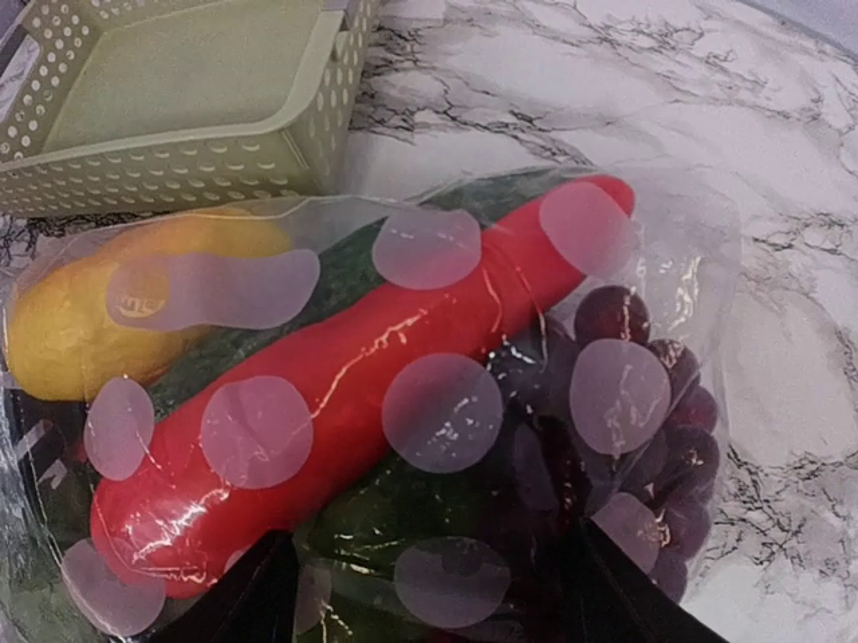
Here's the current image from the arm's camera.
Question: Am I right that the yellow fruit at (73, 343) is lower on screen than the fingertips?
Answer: No

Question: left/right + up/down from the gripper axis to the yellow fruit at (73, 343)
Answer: Left: 101 mm; up: 34 mm

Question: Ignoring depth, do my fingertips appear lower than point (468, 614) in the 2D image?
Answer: No

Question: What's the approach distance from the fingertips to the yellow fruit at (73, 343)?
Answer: 31 mm

